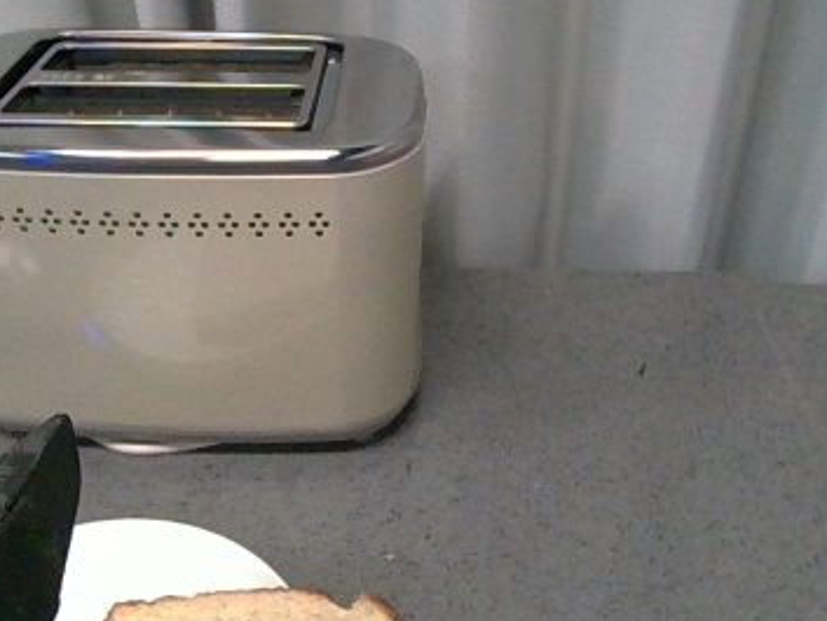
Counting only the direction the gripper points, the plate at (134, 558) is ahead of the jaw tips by 219 millimetres.
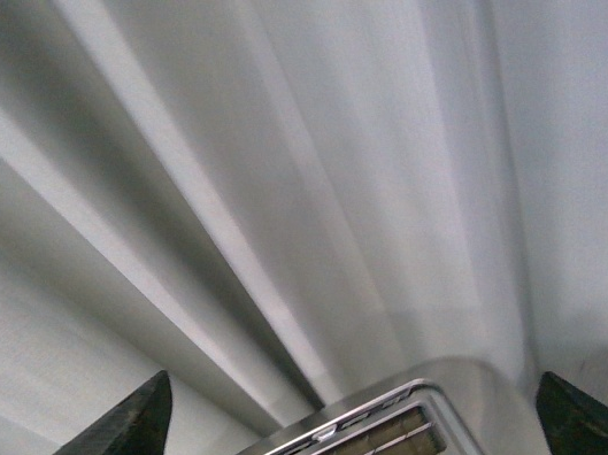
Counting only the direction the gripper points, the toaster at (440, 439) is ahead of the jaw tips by 118 millimetres.
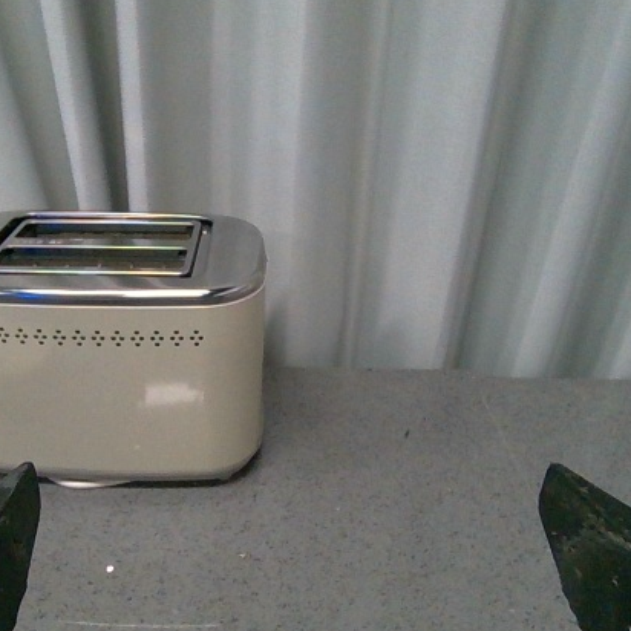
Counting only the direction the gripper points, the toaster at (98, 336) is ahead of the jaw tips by 287 millimetres.
